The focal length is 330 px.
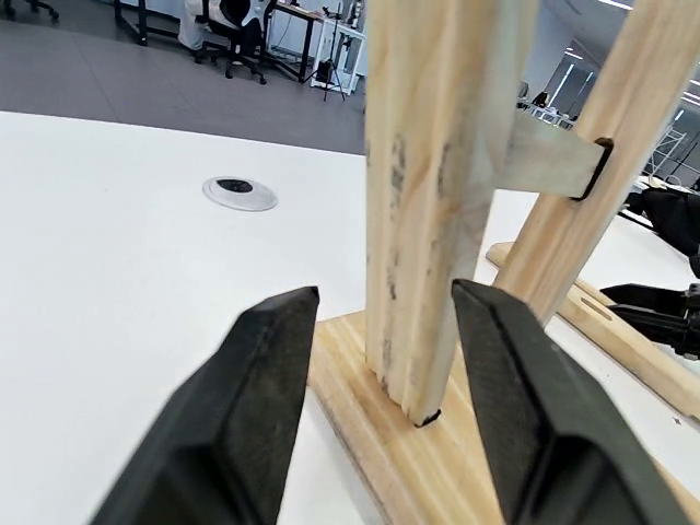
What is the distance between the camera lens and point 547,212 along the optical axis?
0.164 m

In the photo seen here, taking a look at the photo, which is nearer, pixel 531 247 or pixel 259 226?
pixel 531 247

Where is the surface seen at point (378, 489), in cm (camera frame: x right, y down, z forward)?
(0.4, 8.5, 13.4)

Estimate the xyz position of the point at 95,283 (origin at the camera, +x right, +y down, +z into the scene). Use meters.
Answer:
(-0.148, 0.002, 0.180)

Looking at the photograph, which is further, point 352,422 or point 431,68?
point 352,422

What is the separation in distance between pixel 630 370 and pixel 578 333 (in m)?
0.048

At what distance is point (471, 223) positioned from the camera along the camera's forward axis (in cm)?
9.9

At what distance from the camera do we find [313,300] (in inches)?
3.80

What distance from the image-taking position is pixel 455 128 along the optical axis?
3.26 inches

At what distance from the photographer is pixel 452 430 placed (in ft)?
0.500

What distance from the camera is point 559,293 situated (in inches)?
6.71

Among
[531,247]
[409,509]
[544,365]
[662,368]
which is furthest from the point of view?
[662,368]

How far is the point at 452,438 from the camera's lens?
0.149 m

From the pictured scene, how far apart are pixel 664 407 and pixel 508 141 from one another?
11.78 inches

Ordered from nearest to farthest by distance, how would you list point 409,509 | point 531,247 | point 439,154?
point 439,154 < point 409,509 < point 531,247

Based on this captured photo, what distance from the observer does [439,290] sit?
108 millimetres

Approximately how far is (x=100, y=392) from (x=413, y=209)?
0.497ft

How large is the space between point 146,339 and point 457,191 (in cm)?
16.5

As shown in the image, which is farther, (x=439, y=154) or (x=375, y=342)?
(x=375, y=342)

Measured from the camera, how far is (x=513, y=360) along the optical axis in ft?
0.201

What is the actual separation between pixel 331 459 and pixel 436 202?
0.396 ft

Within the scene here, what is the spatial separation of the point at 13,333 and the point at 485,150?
207 mm

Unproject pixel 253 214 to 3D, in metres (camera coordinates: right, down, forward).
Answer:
(-0.099, -0.056, 0.283)
